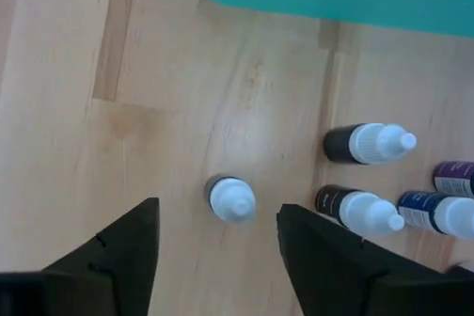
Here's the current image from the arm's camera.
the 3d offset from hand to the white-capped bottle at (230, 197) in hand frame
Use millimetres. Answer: right 4mm, up 3mm and forward 7mm
